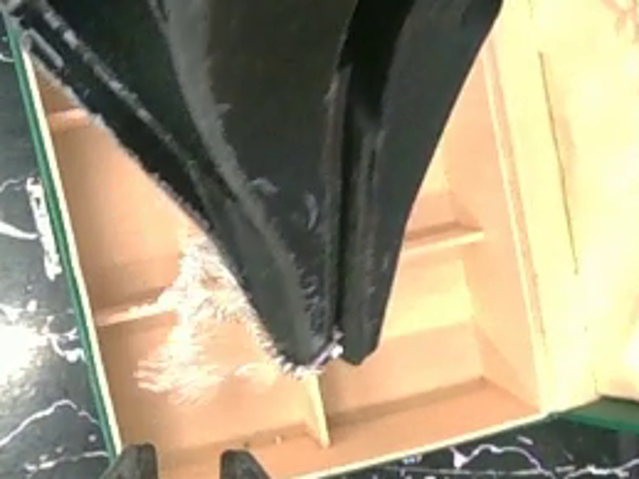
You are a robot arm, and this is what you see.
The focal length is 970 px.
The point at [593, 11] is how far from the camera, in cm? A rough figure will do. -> 35 cm
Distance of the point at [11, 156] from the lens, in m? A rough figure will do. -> 0.39 m
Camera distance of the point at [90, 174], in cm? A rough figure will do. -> 39 cm
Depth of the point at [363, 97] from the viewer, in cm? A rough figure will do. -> 12 cm
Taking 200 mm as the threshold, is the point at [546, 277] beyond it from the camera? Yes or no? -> Yes
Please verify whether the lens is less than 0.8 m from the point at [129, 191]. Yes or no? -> Yes
